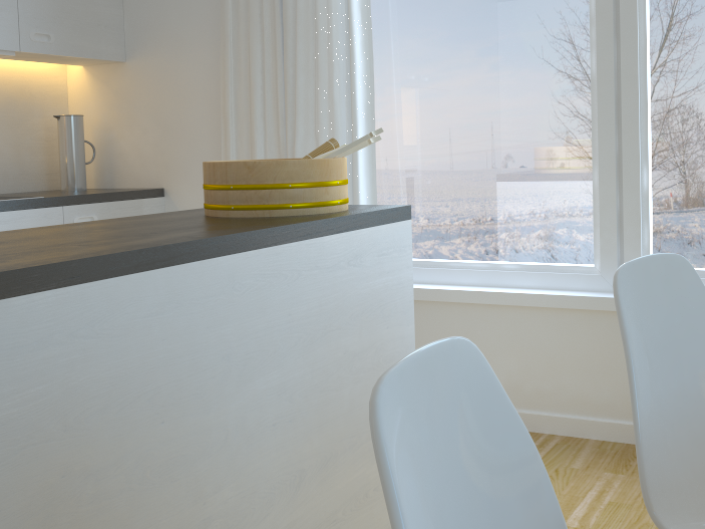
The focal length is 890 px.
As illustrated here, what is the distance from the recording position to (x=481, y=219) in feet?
11.6

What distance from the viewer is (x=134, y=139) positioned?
4.27m

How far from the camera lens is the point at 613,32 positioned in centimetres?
314

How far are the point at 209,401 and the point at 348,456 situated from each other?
57 cm

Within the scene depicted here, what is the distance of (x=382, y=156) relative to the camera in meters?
3.72

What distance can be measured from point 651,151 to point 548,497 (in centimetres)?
237

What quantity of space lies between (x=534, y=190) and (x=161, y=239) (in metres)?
2.02

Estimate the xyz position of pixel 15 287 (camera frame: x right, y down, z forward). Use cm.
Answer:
(-49, 3, 133)

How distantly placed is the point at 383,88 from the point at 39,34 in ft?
4.89

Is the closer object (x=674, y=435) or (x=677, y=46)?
(x=674, y=435)

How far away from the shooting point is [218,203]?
7.32 ft

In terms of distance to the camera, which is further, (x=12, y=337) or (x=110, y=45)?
(x=110, y=45)

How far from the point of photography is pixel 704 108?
10.0ft

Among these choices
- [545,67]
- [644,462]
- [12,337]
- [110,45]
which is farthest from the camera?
[110,45]

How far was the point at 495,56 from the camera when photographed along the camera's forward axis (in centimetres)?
341

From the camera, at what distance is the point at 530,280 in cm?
343

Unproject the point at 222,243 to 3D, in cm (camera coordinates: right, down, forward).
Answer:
(-25, -4, 174)

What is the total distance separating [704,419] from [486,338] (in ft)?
6.19

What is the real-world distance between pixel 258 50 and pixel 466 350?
298cm

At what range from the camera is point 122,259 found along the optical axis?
4.96 ft

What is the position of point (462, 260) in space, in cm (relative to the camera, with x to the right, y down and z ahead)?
(45, -2, 360)

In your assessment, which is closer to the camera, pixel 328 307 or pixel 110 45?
pixel 328 307

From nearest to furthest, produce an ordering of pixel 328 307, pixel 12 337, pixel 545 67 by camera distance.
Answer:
pixel 12 337
pixel 328 307
pixel 545 67
